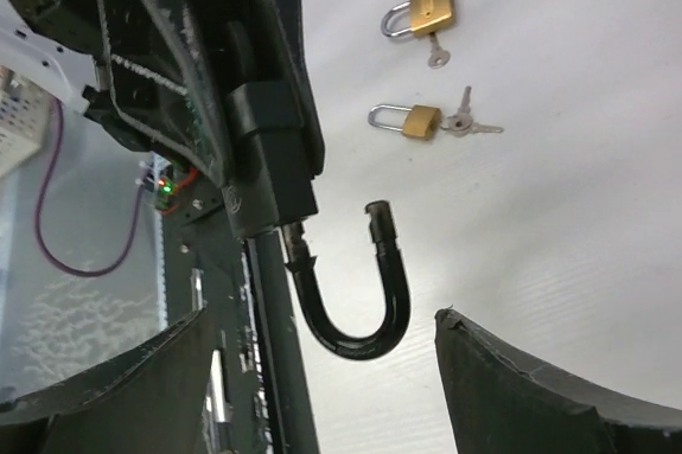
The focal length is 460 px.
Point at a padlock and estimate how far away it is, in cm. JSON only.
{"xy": [431, 4], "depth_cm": 43.3}
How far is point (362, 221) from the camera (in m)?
0.422
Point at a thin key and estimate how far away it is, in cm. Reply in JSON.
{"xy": [439, 56], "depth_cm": 43.0}
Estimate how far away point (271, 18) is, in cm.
17.5
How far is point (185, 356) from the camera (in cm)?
11.8
